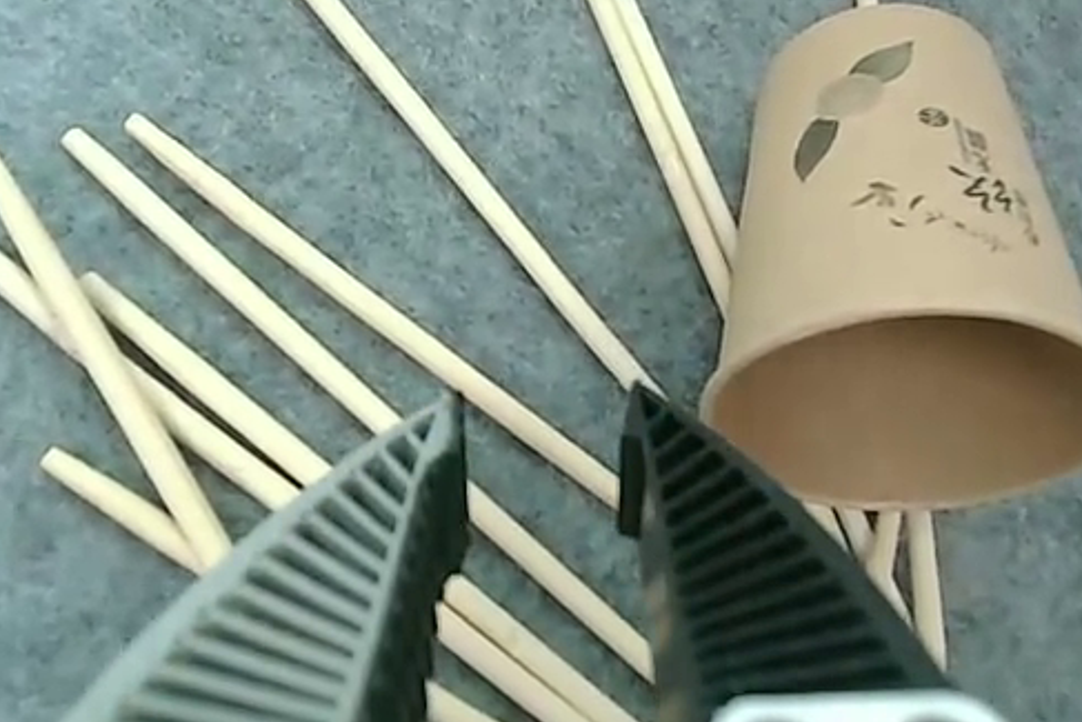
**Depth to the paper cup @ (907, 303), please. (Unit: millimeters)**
151 mm.

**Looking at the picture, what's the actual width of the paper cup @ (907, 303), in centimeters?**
6.2 cm.

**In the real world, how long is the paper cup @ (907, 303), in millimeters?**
101 mm.

